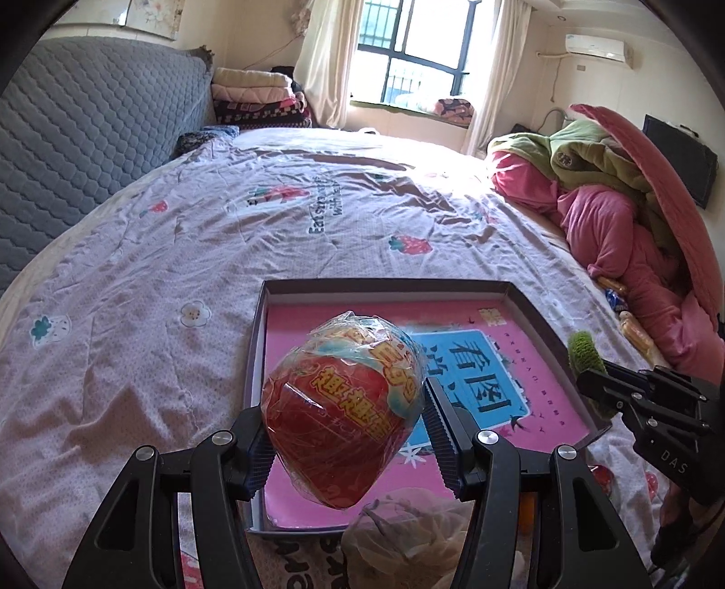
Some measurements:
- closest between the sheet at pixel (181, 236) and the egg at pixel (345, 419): egg
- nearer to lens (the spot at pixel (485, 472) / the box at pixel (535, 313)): spot at pixel (485, 472)
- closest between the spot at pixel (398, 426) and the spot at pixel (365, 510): spot at pixel (398, 426)
